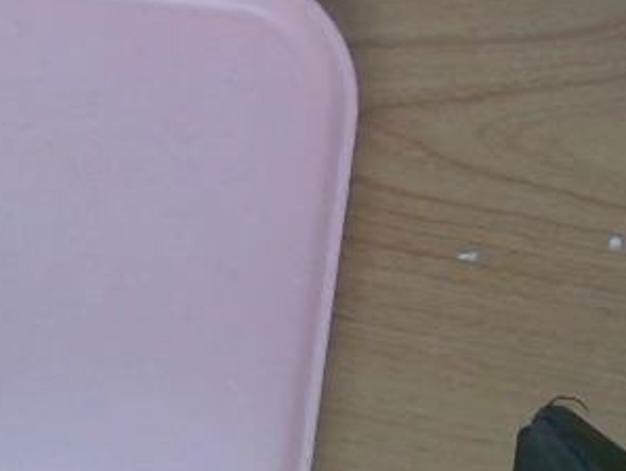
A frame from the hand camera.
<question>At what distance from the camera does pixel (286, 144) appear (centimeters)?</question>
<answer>20.8 cm or so.</answer>
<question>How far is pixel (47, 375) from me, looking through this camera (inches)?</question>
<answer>Close to 8.3 in.</answer>
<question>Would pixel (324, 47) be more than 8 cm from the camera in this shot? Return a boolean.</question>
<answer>True</answer>
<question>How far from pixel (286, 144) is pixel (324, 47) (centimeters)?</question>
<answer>~2.6 cm</answer>
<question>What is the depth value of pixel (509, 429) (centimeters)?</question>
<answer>Its depth is about 21.2 cm.</answer>
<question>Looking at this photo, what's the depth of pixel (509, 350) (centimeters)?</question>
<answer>The depth is 21.1 cm.</answer>
